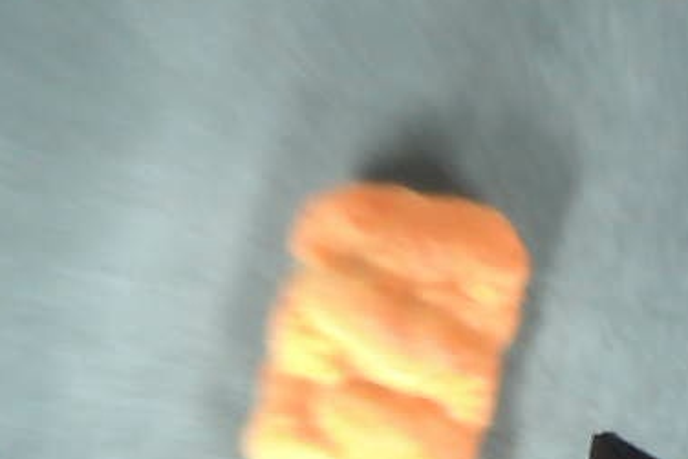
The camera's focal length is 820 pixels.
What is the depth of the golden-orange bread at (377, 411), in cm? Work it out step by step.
Actual span ≈ 5.6 cm
Endpoints: (260, 384), (483, 436)
Span in pixels = √((483 - 260)² + (436 - 384)²) = 229 px
Depth = focal length × actual span / span in pixels = 820 × 5.6 / 229 = 20.1 cm
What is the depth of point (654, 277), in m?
0.209
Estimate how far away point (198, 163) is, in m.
0.238
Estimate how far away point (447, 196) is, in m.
0.221
